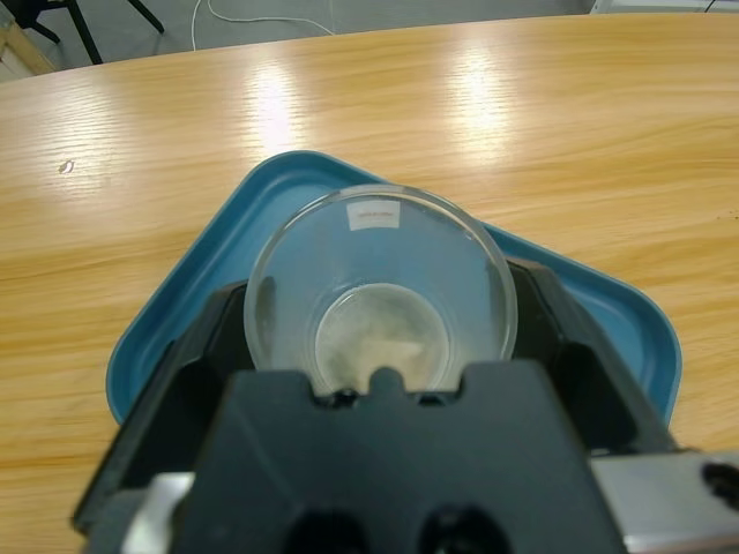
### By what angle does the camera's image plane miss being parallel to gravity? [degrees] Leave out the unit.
67

